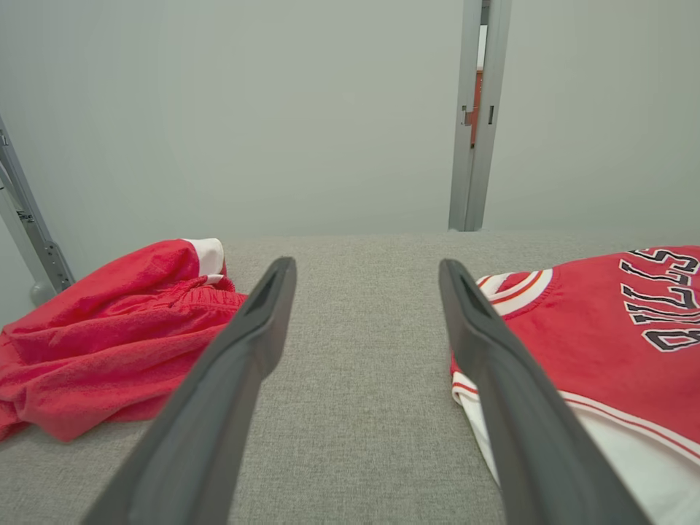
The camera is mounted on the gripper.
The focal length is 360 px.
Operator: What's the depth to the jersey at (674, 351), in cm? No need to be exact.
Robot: 24
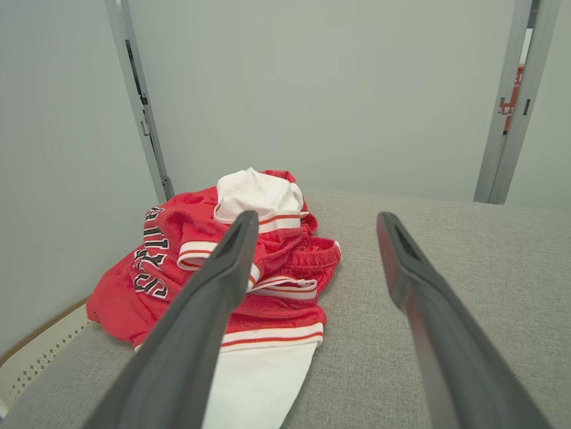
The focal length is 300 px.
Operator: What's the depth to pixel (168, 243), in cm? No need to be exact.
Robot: 31
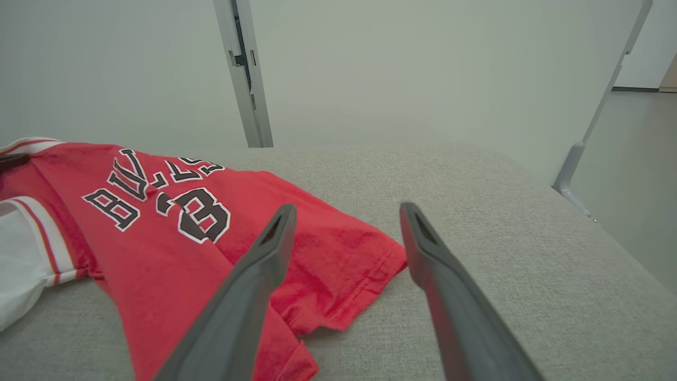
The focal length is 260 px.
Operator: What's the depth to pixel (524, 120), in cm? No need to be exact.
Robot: 73
